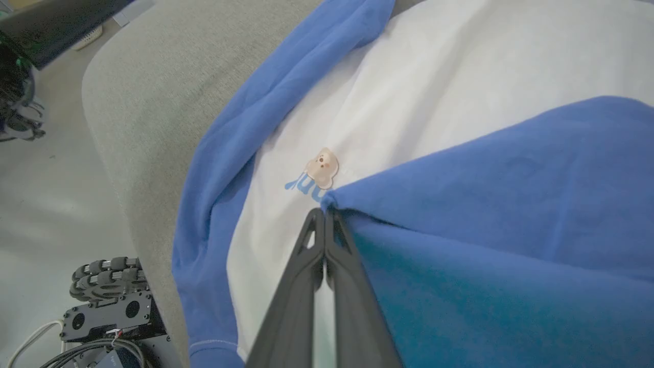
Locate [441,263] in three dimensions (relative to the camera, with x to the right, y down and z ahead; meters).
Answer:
(0.048, 0.033, 0.104)

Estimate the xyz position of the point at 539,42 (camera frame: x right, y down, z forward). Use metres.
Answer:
(0.153, -0.101, 0.173)

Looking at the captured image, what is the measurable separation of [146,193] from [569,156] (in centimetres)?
26.2

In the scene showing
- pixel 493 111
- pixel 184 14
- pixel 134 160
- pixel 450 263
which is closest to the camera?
pixel 450 263

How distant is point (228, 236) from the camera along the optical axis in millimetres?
149

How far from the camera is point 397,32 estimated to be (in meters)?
0.199

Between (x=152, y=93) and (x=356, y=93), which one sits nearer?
(x=356, y=93)

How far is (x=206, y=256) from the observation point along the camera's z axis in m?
0.149

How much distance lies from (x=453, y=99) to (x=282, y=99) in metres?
0.111

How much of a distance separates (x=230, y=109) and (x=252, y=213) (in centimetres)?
8.3

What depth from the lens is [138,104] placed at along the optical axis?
0.776 feet

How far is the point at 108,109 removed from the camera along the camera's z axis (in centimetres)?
24.9

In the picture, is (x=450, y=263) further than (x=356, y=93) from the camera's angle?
No

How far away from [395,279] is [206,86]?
8.34 inches

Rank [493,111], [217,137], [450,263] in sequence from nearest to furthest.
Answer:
[450,263] → [493,111] → [217,137]

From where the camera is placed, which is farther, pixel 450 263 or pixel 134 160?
pixel 134 160

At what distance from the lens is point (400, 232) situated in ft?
0.364

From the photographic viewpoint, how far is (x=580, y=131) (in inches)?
4.53

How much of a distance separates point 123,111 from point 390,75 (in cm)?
24.8

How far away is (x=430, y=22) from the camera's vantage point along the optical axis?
0.657 ft

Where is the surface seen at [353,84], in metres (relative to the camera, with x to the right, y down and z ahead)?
(0.020, -0.071, 0.181)

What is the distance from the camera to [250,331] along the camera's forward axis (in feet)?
0.401

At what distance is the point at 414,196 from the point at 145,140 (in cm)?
22.2
